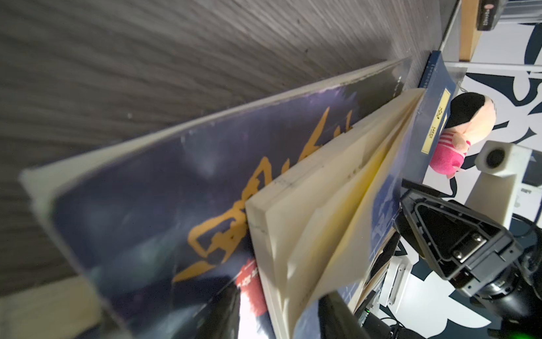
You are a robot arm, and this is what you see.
the spot at column 158, row 89 depth from viewpoint: 6.4 centimetres
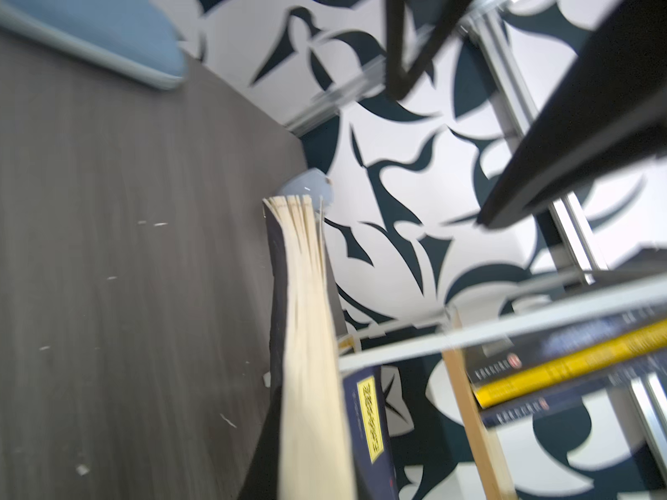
the spot at column 79, row 273 depth from viewpoint: 18.8 centimetres
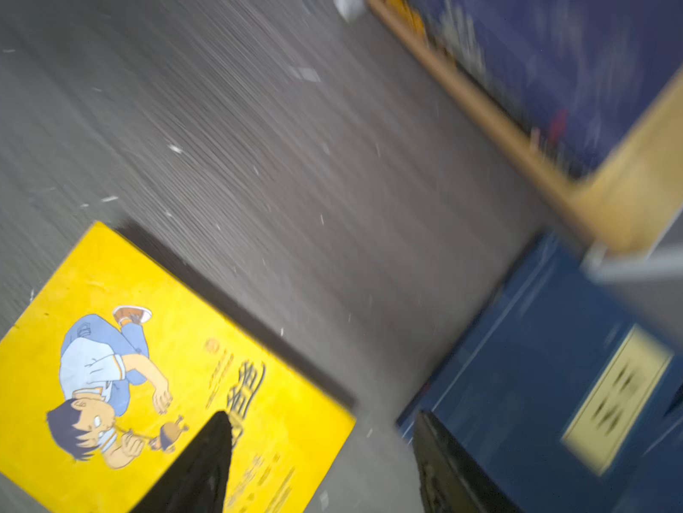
the spot at column 291, row 57 depth from viewpoint: 23.5 centimetres
